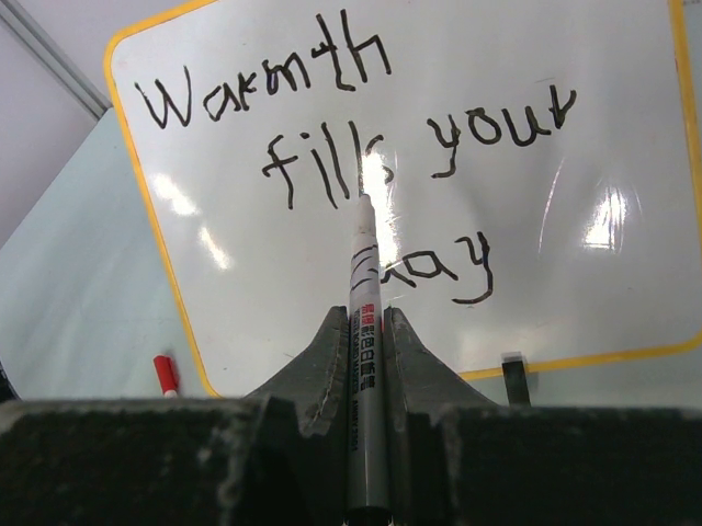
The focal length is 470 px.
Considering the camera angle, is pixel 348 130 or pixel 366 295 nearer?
pixel 366 295

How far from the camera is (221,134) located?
317 mm

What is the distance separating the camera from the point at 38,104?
791 mm

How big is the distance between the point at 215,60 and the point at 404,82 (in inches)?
4.89

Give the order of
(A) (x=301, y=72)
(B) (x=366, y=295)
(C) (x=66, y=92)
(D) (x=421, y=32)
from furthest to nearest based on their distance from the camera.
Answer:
(C) (x=66, y=92) > (A) (x=301, y=72) > (D) (x=421, y=32) > (B) (x=366, y=295)

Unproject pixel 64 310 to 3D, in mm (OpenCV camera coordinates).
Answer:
(-325, 54, 547)

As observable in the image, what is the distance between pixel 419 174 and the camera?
0.942 feet

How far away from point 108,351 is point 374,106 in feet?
1.22

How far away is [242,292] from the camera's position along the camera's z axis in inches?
13.35

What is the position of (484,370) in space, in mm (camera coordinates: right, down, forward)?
(87, 70, 302)

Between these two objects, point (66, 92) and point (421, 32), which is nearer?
point (421, 32)

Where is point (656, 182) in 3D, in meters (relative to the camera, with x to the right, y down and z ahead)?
(0.168, -0.044, 0.251)

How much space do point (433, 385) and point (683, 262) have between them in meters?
0.24

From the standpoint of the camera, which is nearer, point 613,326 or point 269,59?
point 613,326

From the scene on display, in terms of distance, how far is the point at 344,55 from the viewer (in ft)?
0.93

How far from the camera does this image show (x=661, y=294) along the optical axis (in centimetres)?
26.2

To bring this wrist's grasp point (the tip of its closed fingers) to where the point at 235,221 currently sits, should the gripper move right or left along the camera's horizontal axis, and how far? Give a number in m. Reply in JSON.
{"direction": "left", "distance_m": 0.085}

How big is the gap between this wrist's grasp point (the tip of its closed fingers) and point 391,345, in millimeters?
41

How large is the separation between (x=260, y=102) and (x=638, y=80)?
8.65 inches

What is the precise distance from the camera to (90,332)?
1.665 ft

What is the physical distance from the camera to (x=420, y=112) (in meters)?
0.28

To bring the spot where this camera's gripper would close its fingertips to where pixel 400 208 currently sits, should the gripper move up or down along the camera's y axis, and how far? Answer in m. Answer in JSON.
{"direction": "up", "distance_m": 0.052}

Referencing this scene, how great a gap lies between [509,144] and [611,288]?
0.10 metres

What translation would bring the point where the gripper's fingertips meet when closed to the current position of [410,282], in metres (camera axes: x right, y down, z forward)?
(0.033, -0.005, 0.154)

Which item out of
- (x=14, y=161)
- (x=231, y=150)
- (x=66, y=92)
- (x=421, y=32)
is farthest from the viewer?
(x=66, y=92)

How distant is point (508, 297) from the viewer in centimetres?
28.8
